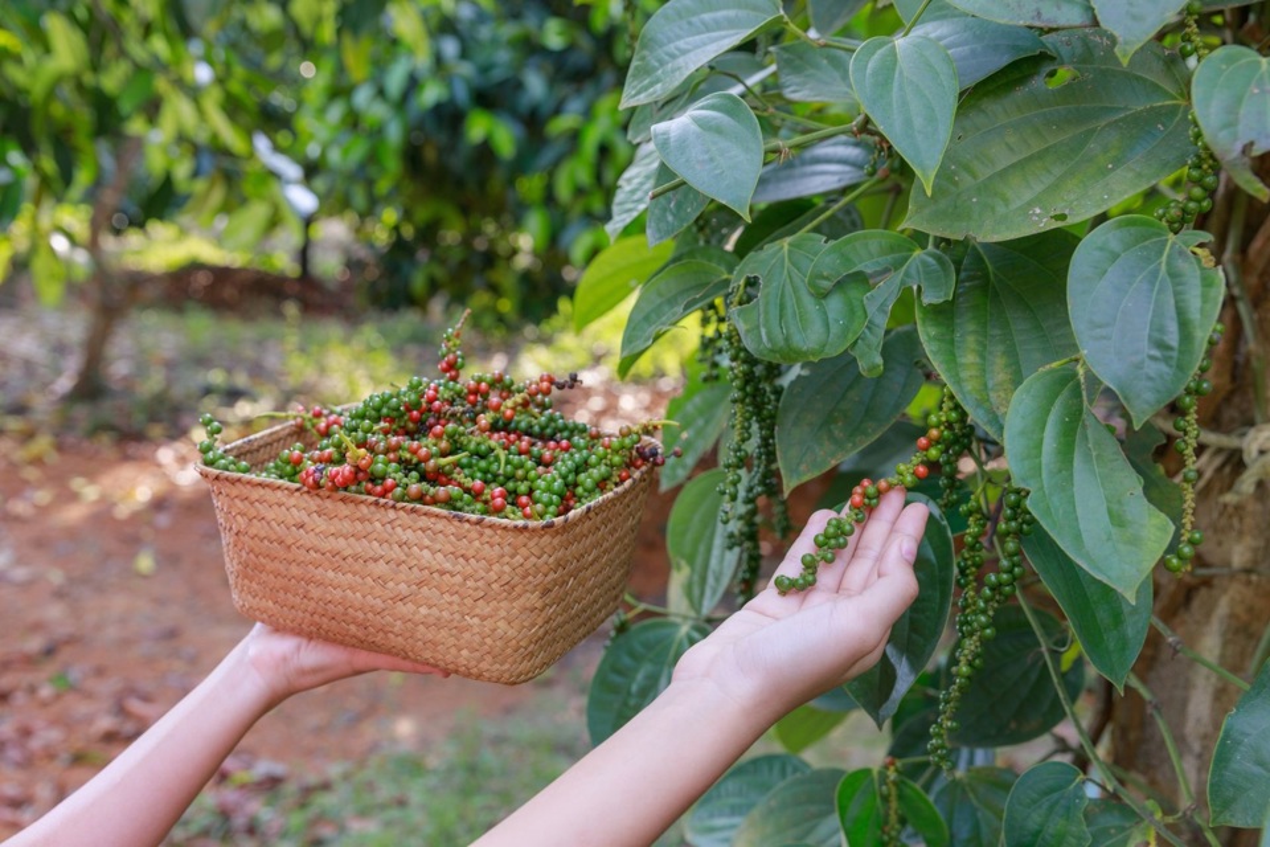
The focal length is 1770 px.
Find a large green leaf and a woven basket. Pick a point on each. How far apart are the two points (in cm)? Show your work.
Large green leaf: pixel (1057, 139), depth ≈ 96.2 cm
Woven basket: pixel (423, 571), depth ≈ 102.7 cm
Gap across the image ≈ 42.7 cm
Depth gap = 102.7 − 96.2 = 6.5 cm
Distance = √(gap across the image² + depth gap²) = √(42.7² + 6.5²) = 43.2 cm
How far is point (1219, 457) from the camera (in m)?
1.208
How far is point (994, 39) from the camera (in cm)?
97.1
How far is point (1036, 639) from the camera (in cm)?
124.5
